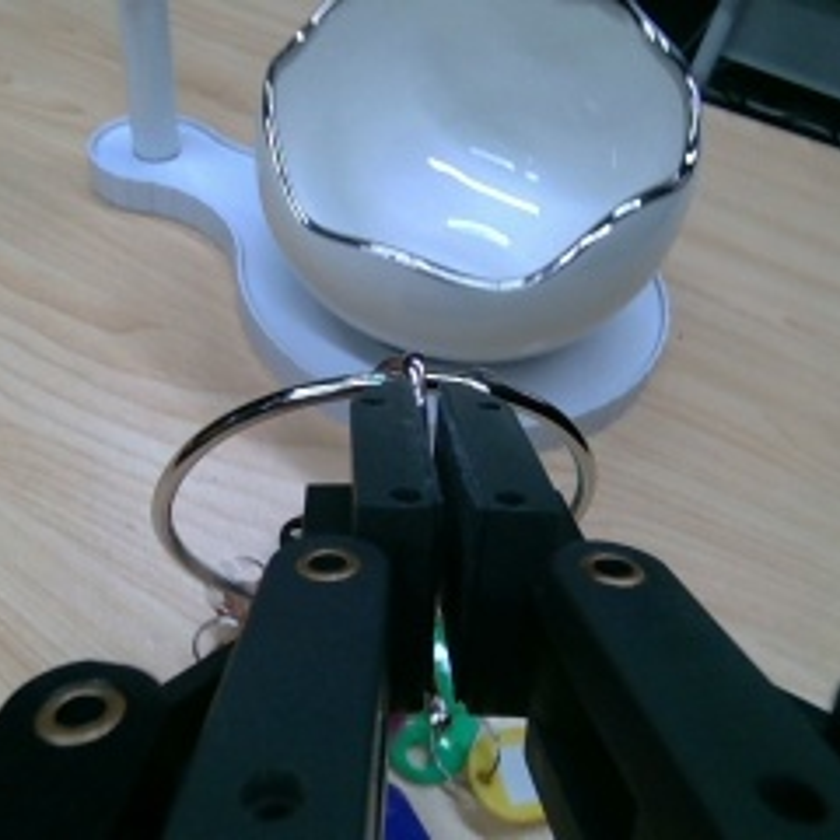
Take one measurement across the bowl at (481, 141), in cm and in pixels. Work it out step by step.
True span ~ 12.1 cm
Edges: (260, 182), (691, 182)
Span in the image = 691 - 260 = 431 px
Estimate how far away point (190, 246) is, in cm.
31.3
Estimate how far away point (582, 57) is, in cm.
24.9
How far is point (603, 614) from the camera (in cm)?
6.6
